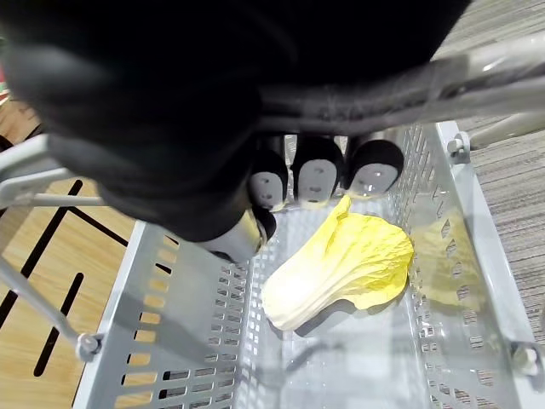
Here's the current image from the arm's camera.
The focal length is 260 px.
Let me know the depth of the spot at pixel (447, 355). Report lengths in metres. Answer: around 0.175m
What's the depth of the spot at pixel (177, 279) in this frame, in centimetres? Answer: around 24.9cm
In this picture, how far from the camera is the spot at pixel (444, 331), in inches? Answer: around 7.0in
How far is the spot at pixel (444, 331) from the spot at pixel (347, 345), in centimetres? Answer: around 13.3cm
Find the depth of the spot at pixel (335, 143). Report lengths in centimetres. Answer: around 8.1cm
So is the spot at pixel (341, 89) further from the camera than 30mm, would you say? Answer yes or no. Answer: yes
